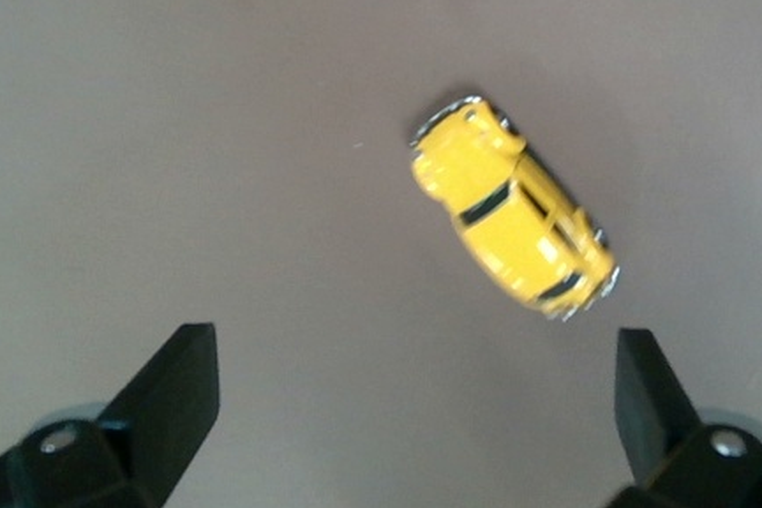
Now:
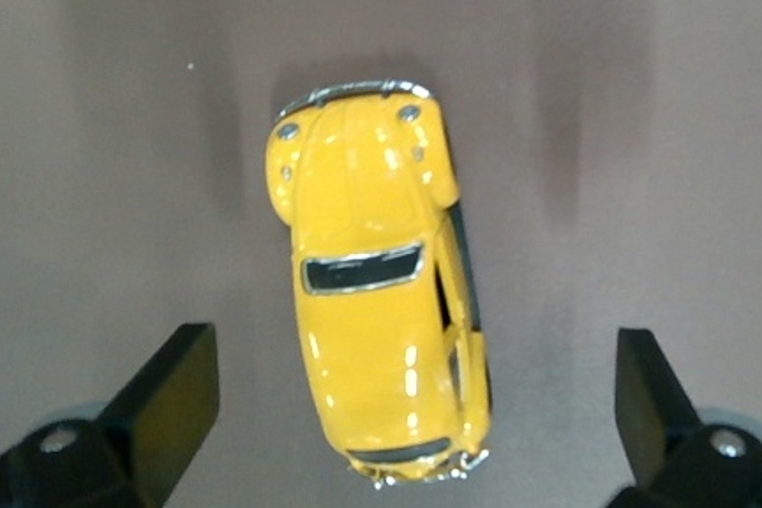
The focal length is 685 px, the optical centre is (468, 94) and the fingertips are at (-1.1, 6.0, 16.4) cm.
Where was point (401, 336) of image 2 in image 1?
[522, 229]
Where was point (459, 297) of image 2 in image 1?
[548, 194]
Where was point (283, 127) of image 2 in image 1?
[415, 154]
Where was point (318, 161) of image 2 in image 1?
[440, 162]
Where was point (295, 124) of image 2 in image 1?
[420, 149]
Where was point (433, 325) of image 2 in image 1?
[535, 217]
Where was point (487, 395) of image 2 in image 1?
[599, 239]
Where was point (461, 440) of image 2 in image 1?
[592, 270]
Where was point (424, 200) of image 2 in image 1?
[502, 155]
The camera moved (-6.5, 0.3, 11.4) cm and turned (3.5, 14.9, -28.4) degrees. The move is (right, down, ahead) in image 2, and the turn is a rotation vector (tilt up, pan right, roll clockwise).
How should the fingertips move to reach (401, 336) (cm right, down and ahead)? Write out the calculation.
In image 1: (522, 229)
Lens distortion: small
With the camera's turn undone = (522, 229) rotated by (-3.5, -14.9, 28.4) degrees = (264, 241)
Parallax in x = 264 - 401 = -137 px
Pixels from centre = 264 - 468 = -204 px
Depth = (focal length * move right - pixels from centre * move ahead) / parallax = (685 * (-6.5) - (-204) * 11.4) / (-137) = (-4452.5 - (-2325.6)) / (-137) = -2126.9 / (-137) = 15.5 cm
Right of the camera = (x - centre x) * depth / focal length = (401 - 468) * 15.5 / 685 = -1.5 cm
Down from the camera = (y - centre y) * depth / focal length = (336 - 94) * 15.5 / 685 = 5.5 cm
Offset = (right, down, depth) - fingertips = (-1.5, 5.5, 15.5) - (-1.1, 6.0, 16.4) = (-0.4, -0.5, -0.9) cm
Would closing now pinch that exact spot? yes
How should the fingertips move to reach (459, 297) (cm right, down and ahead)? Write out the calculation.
In image 1: (548, 194)
Lens distortion: small
With the camera's turn undone = (548, 194) rotated by (-3.5, -14.9, 28.4) degrees = (307, 220)
Parallax in x = 307 - 459 = -152 px
Pixels from centre = 307 - 468 = -161 px
Depth = (focal length * move right - pixels from centre * move ahead) / parallax = (685 * (-6.5) - (-161) * 11.4) / (-152) = (-4452.5 - (-1835.4)) / (-152) = -2617.1 / (-152) = 17.2 cm
Right of the camera = (x - centre x) * depth / focal length = (459 - 468) * 17.2 / 685 = -0.2 cm
Down from the camera = (y - centre y) * depth / focal length = (297 - 94) * 17.2 / 685 = 5.1 cm
Offset = (right, down, depth) - fingertips = (-0.2, 5.1, 17.2) - (-1.1, 6.0, 16.4) = (0.9, -0.9, 0.8) cm
Would closing now pinch that exact spot? maybe
